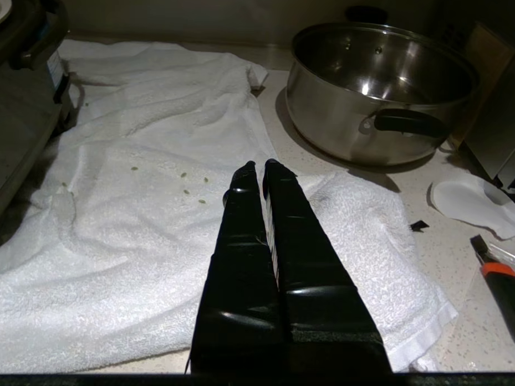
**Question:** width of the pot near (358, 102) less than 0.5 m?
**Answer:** yes

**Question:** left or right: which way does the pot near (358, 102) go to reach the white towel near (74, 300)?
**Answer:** left

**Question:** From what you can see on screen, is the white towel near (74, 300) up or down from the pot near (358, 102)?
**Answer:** down

